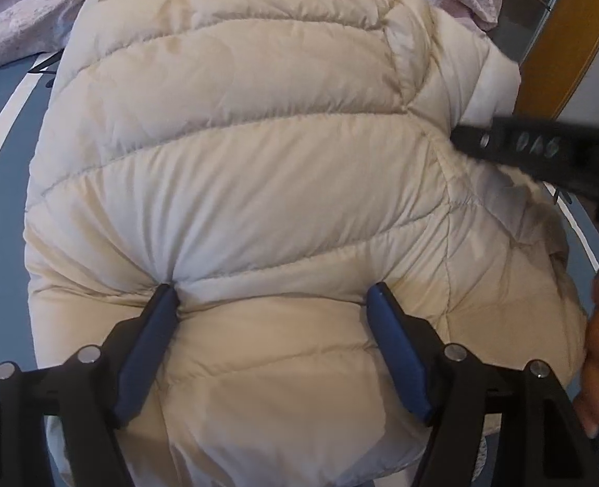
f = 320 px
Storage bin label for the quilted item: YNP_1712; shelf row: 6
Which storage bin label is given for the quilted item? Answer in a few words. YNP_1712
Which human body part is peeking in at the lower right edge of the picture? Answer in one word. Hand
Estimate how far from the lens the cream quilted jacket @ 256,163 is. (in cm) 10.2 cm
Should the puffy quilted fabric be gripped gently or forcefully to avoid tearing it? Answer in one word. Gently
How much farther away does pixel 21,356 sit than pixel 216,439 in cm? 3.1 cm
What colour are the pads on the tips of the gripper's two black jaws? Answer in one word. Blue
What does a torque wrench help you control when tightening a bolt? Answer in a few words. The tightening torque
